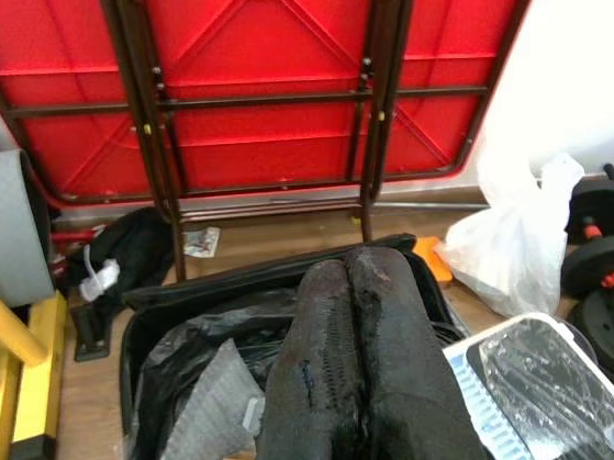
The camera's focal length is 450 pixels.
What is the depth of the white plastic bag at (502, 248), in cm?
97.6
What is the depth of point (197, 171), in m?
0.869
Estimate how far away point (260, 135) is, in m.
0.835
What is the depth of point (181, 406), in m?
0.604
